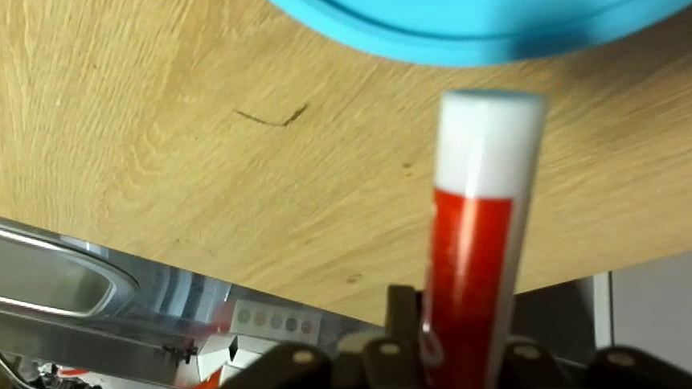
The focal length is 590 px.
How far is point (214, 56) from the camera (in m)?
0.25
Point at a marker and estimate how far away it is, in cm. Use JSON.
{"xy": [472, 277], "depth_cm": 11.7}
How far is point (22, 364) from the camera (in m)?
1.01
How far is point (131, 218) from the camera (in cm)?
44.4
